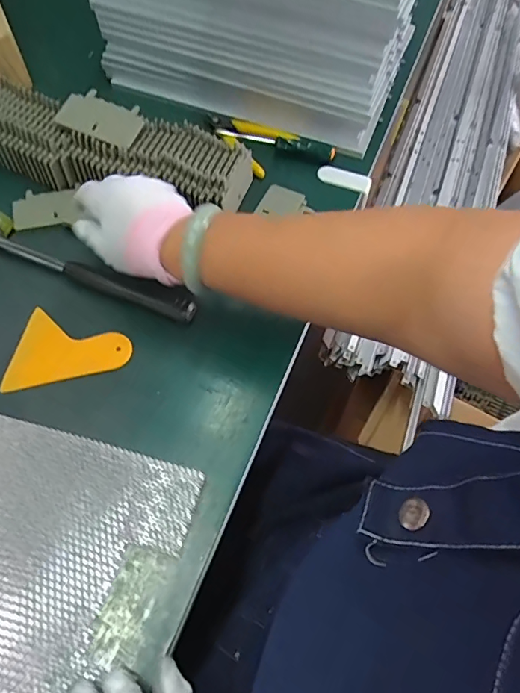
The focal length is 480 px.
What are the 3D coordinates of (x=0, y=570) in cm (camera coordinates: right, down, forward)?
(-18.5, 16.0, 34.4)

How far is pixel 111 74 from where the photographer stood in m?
0.609

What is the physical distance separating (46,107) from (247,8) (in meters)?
0.240

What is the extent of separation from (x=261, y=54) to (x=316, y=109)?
84mm

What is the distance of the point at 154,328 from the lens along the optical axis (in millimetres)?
453

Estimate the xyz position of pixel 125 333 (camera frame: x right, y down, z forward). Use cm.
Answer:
(-12.5, -1.2, 44.7)

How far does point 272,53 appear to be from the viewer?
531 millimetres

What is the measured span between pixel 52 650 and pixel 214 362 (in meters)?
0.244

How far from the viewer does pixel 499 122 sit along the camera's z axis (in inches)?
33.15

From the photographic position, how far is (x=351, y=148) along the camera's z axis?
574 millimetres

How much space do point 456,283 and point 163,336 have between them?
261 mm

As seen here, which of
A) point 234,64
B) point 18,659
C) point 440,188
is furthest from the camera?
point 440,188

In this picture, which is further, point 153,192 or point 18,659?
point 153,192

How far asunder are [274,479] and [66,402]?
21.3 centimetres

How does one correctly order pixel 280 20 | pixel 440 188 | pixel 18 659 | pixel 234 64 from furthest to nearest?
pixel 440 188
pixel 234 64
pixel 280 20
pixel 18 659

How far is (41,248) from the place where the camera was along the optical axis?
1.608 feet

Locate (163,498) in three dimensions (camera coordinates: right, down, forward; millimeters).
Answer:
(-75, 117, 372)

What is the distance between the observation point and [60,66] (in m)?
0.623

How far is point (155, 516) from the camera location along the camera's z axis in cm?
36.8

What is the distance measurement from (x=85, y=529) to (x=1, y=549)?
0.194 ft

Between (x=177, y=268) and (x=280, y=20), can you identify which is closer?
(x=177, y=268)

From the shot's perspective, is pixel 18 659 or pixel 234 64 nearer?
pixel 18 659

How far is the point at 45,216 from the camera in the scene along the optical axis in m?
0.506
